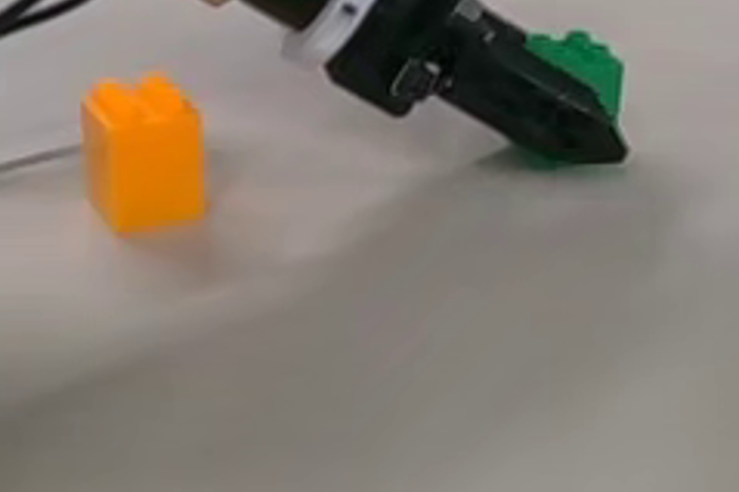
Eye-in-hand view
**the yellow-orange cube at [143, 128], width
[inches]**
1.4 in

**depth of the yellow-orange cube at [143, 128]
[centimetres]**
36.8 cm

